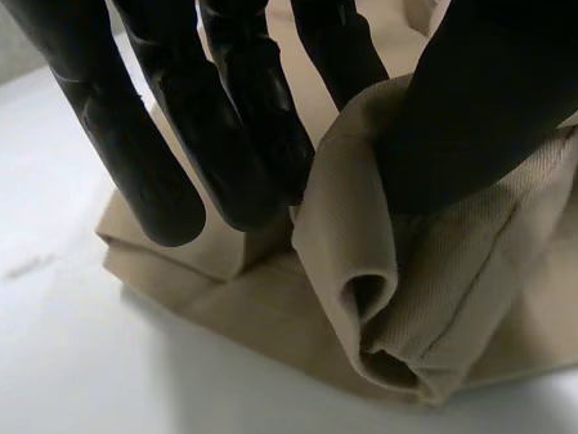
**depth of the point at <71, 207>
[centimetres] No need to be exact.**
Maybe 29 centimetres.

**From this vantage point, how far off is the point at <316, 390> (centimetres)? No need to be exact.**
Close to 15 centimetres.

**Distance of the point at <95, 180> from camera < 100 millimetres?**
No

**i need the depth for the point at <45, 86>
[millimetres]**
Roughly 622 millimetres.

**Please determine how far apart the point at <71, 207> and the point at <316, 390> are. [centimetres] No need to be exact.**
approx 20 centimetres

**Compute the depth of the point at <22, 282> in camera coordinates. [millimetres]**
Around 241 millimetres.

